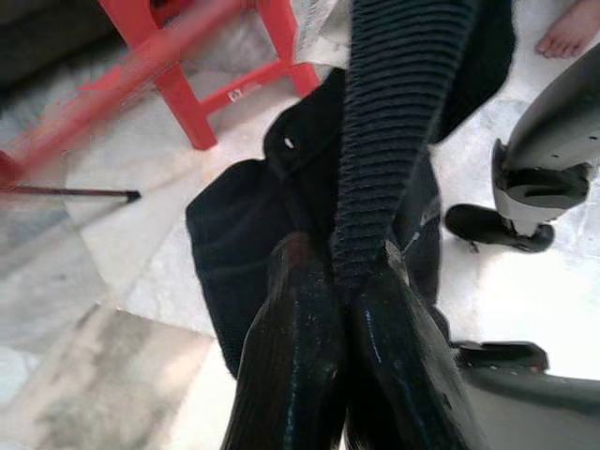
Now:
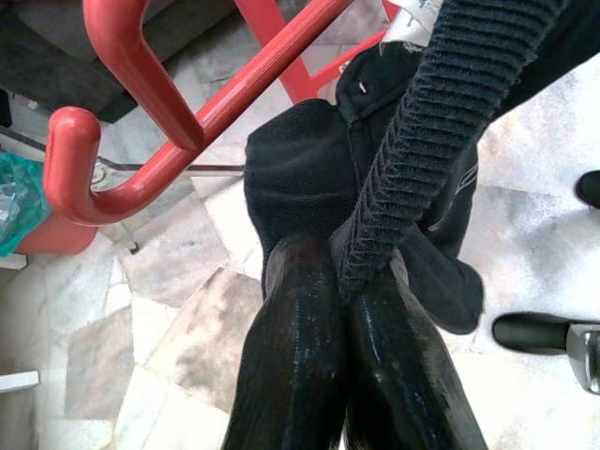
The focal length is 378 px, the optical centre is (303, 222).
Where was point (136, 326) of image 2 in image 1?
out of view
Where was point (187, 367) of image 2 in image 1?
[49, 425]
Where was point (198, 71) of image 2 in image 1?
[78, 86]
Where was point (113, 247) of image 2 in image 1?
out of view
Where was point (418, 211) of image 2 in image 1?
on the gripper
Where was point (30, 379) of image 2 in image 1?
out of view
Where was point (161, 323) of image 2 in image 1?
[18, 375]
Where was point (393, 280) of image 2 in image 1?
on the gripper
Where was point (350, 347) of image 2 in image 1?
on the gripper
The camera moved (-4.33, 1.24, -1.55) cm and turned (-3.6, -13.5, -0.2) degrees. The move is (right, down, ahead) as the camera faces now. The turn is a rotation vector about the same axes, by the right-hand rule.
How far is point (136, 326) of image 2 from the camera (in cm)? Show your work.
Match in image 1: out of view, so can't triangulate
Depth by eye ≈ 95.8 cm
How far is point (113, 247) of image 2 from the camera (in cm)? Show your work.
Match in image 1: out of view, so can't triangulate
Depth by eye ≈ 105.1 cm
